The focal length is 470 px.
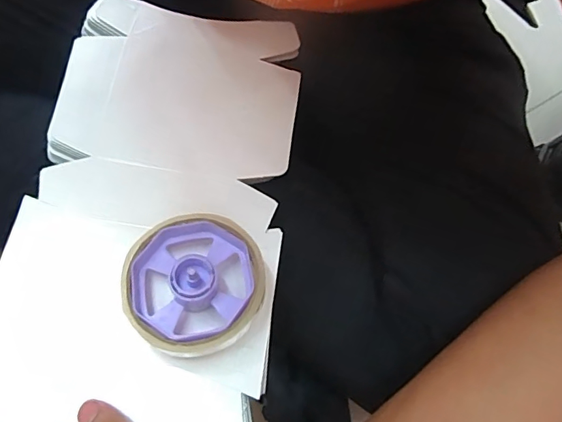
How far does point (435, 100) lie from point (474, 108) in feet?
0.12

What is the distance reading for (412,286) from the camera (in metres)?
0.39

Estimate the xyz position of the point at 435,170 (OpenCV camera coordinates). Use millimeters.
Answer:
(136, -36, 422)

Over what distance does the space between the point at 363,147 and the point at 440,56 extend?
0.360 ft

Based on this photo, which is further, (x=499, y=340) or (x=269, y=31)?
(x=269, y=31)

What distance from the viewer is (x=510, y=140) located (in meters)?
0.39

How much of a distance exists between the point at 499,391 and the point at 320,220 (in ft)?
0.87

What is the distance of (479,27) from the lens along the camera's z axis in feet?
1.44

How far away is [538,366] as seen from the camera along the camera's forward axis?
21.2 centimetres

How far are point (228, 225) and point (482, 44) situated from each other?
304 mm

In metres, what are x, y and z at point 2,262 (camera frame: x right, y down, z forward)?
(-0.184, 0.034, 0.297)

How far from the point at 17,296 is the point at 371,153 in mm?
325

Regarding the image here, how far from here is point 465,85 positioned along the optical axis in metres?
0.43

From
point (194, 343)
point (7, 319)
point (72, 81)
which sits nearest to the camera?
point (194, 343)

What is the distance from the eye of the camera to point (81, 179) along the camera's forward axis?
334mm

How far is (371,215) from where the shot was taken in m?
0.44

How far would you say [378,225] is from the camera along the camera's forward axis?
17.04 inches

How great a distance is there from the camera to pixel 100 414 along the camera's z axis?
0.25 metres

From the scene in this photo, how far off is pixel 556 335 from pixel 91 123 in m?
0.32

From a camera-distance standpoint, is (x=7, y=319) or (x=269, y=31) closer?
(x=7, y=319)

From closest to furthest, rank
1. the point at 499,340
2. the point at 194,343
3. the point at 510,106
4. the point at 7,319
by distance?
the point at 499,340, the point at 194,343, the point at 7,319, the point at 510,106

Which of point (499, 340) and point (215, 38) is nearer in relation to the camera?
point (499, 340)

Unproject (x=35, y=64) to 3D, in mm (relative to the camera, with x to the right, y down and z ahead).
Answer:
(-193, -115, 355)
